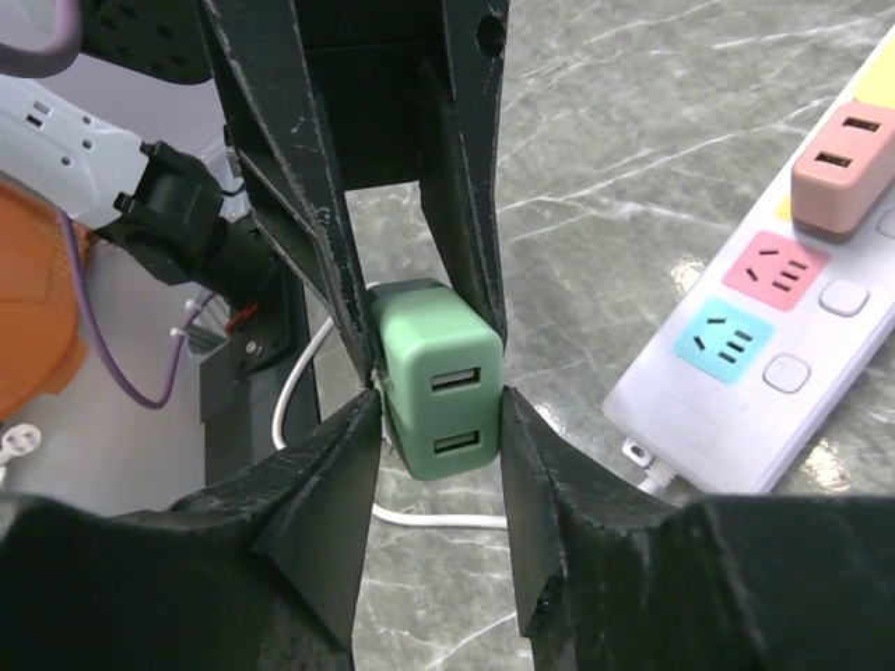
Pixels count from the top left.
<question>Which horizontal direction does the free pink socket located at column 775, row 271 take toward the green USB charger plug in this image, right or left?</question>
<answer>Left.</answer>
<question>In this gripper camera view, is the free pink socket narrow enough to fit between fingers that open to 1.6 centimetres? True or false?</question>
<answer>False.</answer>
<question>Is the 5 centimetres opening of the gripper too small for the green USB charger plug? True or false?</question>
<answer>False.</answer>
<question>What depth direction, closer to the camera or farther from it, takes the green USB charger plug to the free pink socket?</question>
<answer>Farther.</answer>
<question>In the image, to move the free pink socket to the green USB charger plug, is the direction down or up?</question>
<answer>Down.</answer>
